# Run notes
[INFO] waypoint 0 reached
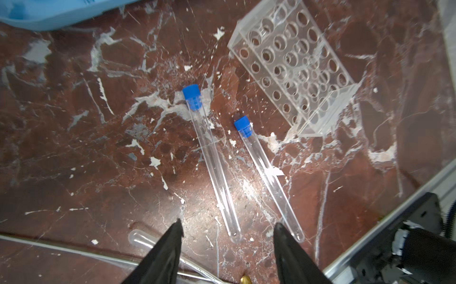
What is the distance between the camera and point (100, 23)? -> 142mm
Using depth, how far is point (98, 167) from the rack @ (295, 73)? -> 231mm
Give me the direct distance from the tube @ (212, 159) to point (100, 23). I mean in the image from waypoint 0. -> 156mm
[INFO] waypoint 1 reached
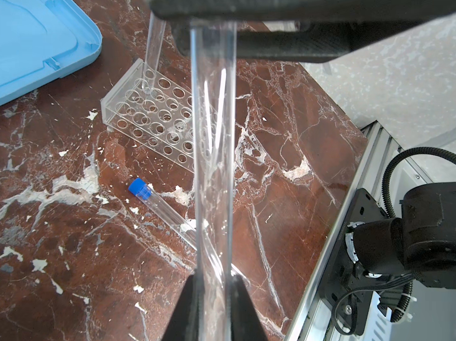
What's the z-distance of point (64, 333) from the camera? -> 162mm
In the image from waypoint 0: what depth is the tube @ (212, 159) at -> 173mm
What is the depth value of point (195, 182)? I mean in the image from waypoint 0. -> 168mm
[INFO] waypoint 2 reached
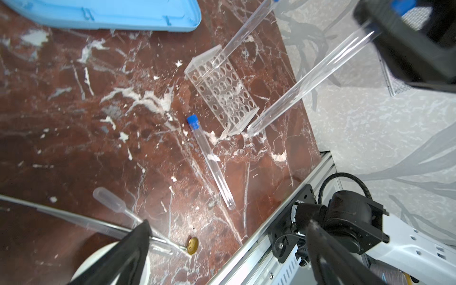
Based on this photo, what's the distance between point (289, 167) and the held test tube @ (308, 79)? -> 287mm
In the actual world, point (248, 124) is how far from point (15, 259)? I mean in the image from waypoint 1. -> 293mm
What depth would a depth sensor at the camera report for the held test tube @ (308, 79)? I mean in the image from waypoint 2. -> 156mm
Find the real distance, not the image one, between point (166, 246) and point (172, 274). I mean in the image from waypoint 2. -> 34mm
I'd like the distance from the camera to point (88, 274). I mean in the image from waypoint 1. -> 181mm
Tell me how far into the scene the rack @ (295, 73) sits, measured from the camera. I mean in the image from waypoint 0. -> 197mm
